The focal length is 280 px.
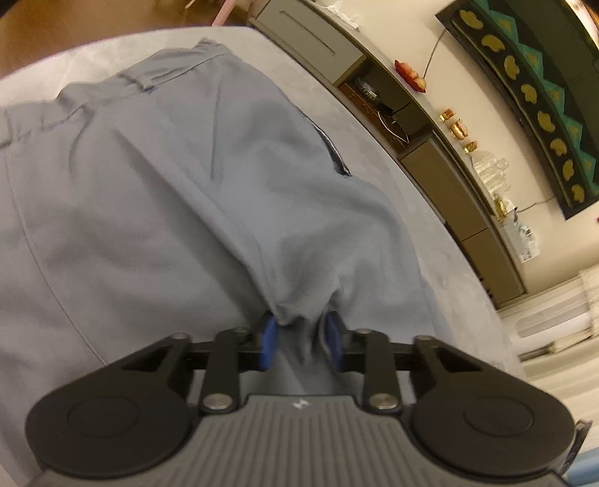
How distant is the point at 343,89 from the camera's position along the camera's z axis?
1.247m

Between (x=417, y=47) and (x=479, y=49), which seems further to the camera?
(x=417, y=47)

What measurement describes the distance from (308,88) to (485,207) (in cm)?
131.5

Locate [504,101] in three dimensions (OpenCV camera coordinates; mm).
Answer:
(1152, -861, 1100)

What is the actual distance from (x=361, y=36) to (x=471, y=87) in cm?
68.9

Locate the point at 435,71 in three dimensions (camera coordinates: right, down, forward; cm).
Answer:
(76.3, -103.5, 121.2)

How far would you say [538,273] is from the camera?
5.096 feet

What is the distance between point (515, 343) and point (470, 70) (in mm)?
1861

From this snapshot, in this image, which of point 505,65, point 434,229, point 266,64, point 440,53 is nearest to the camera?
point 266,64

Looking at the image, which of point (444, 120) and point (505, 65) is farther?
point (444, 120)

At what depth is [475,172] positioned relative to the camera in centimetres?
130.2

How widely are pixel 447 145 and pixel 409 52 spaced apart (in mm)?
622

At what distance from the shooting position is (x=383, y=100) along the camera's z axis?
4.566 feet

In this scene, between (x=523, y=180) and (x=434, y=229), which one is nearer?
(x=434, y=229)

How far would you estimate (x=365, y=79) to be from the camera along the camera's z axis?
133.7 cm

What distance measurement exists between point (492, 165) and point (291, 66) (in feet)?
4.629

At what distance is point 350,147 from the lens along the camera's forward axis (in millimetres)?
391

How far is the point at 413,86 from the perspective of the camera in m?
1.233

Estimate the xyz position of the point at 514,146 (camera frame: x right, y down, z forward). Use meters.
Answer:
(1.275, -0.634, 1.218)

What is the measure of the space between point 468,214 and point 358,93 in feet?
2.842

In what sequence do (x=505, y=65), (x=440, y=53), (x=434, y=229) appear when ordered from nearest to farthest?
(x=434, y=229) < (x=505, y=65) < (x=440, y=53)

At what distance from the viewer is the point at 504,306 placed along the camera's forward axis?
5.659ft

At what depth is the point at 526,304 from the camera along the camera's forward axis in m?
1.531
